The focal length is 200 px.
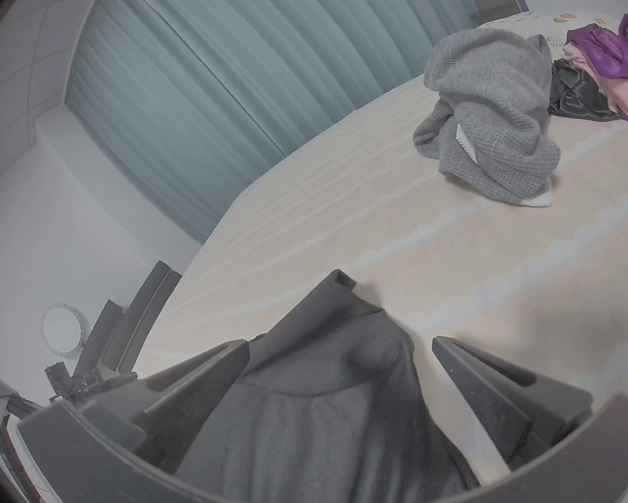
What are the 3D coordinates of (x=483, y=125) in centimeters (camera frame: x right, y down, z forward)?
(13.4, -10.0, 10.9)

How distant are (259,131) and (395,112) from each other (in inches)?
44.67

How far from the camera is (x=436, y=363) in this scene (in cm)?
9.9

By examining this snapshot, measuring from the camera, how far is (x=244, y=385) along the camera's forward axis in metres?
0.174

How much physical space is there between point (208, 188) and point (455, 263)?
201.7 cm

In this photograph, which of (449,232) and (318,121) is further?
(318,121)

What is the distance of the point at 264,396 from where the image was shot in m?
0.155

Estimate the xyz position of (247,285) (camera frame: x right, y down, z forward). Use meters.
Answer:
(-0.110, 0.056, 0.328)

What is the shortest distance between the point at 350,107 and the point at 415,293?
1.320 m

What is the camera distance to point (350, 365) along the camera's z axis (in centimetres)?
12.4

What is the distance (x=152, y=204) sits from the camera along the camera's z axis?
194.0 cm

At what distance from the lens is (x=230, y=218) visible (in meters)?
0.911

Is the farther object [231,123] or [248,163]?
[248,163]

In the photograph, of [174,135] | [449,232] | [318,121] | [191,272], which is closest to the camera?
[449,232]

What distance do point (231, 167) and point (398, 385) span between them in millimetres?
1774

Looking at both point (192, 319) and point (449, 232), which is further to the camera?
point (192, 319)

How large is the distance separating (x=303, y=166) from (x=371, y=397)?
65.0cm

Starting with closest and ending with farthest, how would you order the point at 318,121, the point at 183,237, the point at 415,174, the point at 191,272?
the point at 415,174 → the point at 191,272 → the point at 318,121 → the point at 183,237

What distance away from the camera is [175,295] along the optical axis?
72.1 cm

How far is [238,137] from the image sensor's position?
4.343ft

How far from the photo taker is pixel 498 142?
0.099m

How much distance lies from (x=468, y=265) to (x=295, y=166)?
27.96 inches

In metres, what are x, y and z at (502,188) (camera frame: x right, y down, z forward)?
(0.147, -0.049, 0.113)
